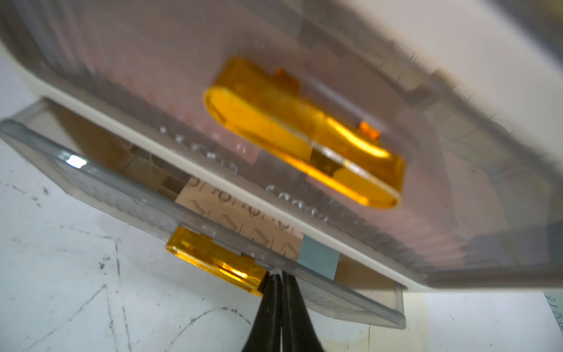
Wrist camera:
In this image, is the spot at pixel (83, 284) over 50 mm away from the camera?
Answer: Yes
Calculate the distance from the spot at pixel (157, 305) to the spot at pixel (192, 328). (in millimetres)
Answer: Approximately 26 mm
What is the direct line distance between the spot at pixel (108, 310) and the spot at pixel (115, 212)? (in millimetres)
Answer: Approximately 52 mm
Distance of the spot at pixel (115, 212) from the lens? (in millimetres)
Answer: Approximately 128 mm
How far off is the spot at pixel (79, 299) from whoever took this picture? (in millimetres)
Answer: Approximately 111 mm
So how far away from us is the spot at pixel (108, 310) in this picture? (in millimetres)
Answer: Approximately 113 mm
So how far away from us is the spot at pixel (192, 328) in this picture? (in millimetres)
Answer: Approximately 124 mm
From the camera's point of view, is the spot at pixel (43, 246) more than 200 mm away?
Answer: No
